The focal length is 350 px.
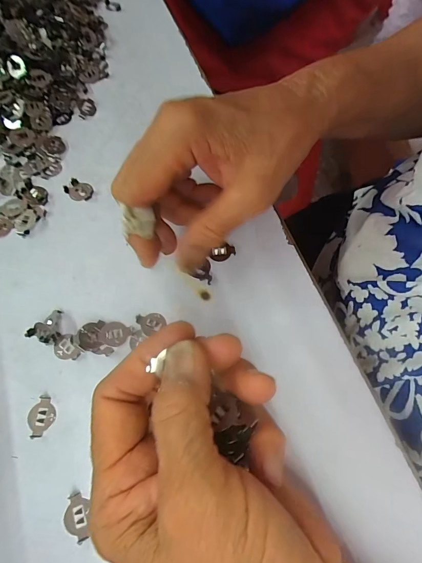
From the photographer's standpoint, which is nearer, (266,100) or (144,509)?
(144,509)

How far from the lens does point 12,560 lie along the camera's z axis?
7.12 inches

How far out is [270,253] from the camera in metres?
0.247

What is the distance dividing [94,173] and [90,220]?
46 mm

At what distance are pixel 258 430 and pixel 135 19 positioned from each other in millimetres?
411

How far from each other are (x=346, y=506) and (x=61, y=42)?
429 millimetres

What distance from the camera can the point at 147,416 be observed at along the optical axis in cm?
15.0

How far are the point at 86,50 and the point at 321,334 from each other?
1.124 ft

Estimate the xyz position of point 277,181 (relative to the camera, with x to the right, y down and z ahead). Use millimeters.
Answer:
(37, -55, 190)

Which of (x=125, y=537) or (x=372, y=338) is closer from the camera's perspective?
(x=125, y=537)

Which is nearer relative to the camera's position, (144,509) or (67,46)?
(144,509)

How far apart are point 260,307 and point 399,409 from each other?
10.8 cm

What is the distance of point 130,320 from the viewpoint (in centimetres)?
22.9

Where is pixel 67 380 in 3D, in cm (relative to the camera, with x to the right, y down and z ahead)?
(-8.9, 6.1, 21.4)

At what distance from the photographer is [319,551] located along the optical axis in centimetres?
12.4

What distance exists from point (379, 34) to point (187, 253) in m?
2.078

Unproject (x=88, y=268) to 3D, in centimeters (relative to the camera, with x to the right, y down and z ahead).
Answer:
(-8.7, -0.9, 24.6)

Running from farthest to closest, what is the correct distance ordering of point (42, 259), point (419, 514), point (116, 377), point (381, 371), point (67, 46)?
point (67, 46), point (42, 259), point (381, 371), point (419, 514), point (116, 377)

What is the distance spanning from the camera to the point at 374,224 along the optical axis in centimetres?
26.0

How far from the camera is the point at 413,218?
225 mm

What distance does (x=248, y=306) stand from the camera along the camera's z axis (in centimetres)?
23.2

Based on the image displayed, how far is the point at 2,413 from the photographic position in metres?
0.207

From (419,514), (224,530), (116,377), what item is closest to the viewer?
(224,530)
